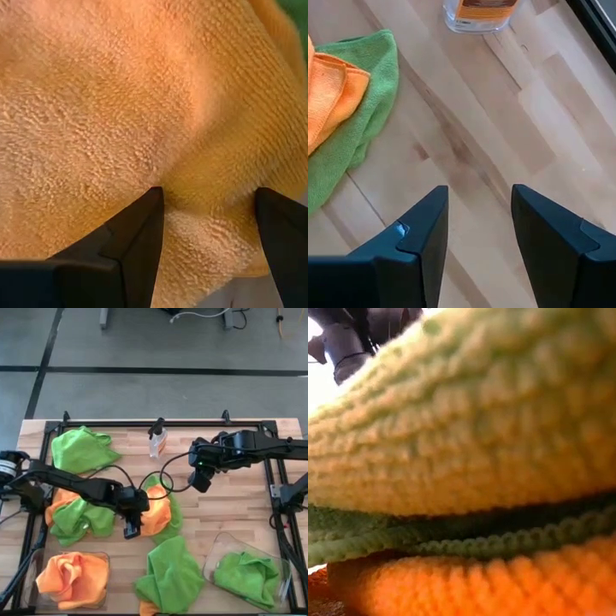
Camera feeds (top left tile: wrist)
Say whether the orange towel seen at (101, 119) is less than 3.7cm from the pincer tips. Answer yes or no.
No
